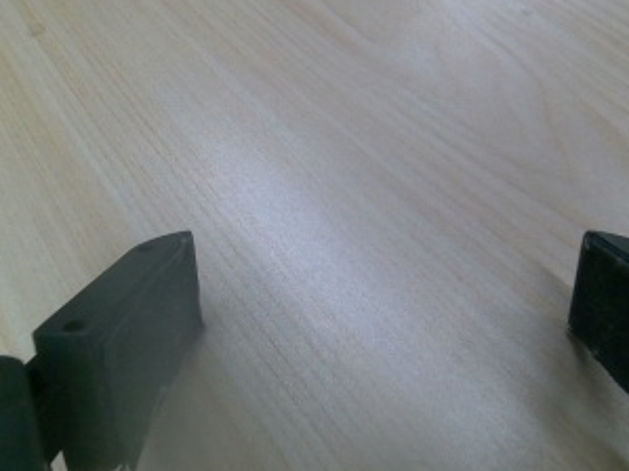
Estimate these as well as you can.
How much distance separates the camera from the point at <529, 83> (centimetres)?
Somewhere near 13.2 centimetres.
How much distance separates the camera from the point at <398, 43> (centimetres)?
Somewhere near 14.3 centimetres.
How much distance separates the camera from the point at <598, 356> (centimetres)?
Somewhere near 8.9 centimetres.
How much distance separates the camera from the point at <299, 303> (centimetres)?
Somewhere near 10.6 centimetres.
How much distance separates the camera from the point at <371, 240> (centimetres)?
Somewhere near 11.2 centimetres.
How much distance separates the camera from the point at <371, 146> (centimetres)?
Somewhere near 12.5 centimetres.
